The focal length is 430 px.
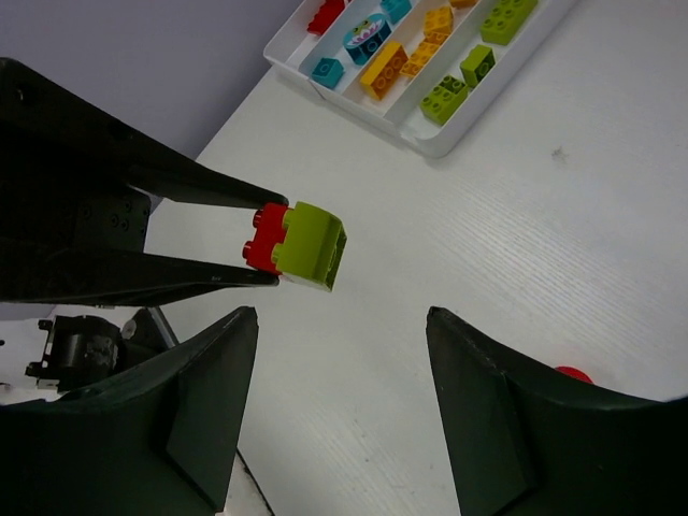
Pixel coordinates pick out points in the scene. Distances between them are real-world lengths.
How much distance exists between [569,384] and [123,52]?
2.249 feet

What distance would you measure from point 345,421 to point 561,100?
0.378m

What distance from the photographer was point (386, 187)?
48.1cm

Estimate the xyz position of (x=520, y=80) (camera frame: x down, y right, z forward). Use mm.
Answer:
(-187, 191, 445)

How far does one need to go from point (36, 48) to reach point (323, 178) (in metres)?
0.397

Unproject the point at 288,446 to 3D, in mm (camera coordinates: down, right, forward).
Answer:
(190, -52, 421)

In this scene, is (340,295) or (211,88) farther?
(211,88)

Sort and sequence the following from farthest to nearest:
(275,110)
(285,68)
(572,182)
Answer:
(275,110) > (285,68) > (572,182)

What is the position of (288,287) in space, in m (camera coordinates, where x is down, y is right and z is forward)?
(0.037, -0.060, 0.498)

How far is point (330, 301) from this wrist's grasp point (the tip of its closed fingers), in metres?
0.313

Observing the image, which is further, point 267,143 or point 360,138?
point 267,143

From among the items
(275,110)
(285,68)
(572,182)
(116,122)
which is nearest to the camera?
(116,122)

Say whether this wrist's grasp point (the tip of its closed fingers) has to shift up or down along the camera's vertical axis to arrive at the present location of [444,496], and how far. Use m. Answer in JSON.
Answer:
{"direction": "down", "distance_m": 0.172}

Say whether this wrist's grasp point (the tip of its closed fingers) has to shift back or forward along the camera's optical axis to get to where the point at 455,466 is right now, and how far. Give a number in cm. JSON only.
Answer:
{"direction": "back", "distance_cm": 3.7}

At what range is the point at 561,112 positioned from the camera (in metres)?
0.410

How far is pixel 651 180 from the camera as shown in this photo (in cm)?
34.8

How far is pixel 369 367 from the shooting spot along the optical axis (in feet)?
1.346

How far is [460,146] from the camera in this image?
0.452 metres

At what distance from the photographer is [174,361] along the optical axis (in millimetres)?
94

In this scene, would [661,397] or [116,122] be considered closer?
[116,122]

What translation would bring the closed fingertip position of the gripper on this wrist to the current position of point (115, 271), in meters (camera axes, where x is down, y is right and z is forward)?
(-0.015, -0.089, 0.018)

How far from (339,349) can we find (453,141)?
0.250 meters

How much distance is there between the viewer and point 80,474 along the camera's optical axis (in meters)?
0.056

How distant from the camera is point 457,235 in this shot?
416 millimetres

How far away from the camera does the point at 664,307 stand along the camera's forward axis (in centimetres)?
31.2

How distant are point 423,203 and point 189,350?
0.377 meters

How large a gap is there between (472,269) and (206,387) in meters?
0.336
